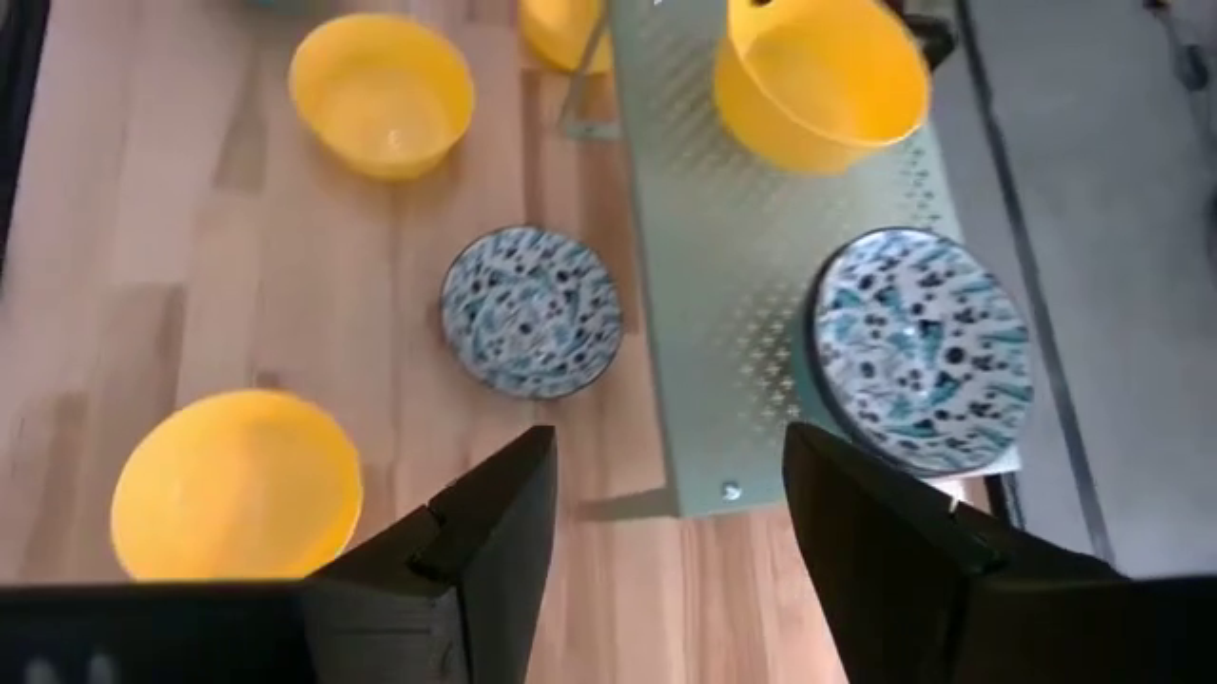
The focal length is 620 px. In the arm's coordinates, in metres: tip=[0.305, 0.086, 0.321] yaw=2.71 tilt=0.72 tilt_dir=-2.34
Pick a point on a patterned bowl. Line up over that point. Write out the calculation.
Patterned bowl: at (529, 306)
Going straight down, the gripper lands at: (498, 517)
Gap right in the picture ~ 0.013 m
Gap up in the picture ~ 0.148 m
Picture right, in the arm's axes = (cos(yaw), sin(yaw)) = (cos(2.71), sin(2.71)) = (-0.908, 0.418)
Picture up, in the arm's axes = (-sin(yaw), cos(yaw)) = (-0.418, -0.908)
Move = gap right * picture right + gap up * picture up = 0.013 * (-0.908, 0.418) + 0.148 * (-0.418, -0.908) = (-0.074, -0.129) m
Goal = tip + move = (0.305, 0.086) + (-0.074, -0.129) = (0.231, -0.043) m
Distance to move = sqrt((-0.074)**2 + (-0.129)**2) = 0.149 m
Lined up already (within 0.02 m)? 0.149 >= 0.02, so no
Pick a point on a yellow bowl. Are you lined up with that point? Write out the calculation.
Yellow bowl: at (238, 493)
Going straight down, the gripper lands at: (498, 517)
Gap right in the picture ~ -0.156 m
Gap up in the picture ~ 0.012 m
Picture right, in the arm's axes = (cos(yaw), sin(yaw)) = (cos(2.71), sin(2.71)) = (-0.908, 0.418)
Picture up, in the arm's axes = (-sin(yaw), cos(yaw)) = (-0.418, -0.908)
Move = gap right * picture right + gap up * picture up = -0.156 * (-0.908, 0.418) + 0.012 * (-0.418, -0.908) = (0.137, -0.076) m
Goal = tip + move = (0.305, 0.086) + (0.137, -0.076) = (0.442, 0.010) m
Distance to move = sqrt(0.137**2 + (-0.076)**2) = 0.157 m
Lined up (within 0.02 m)? 0.157 >= 0.02, so no
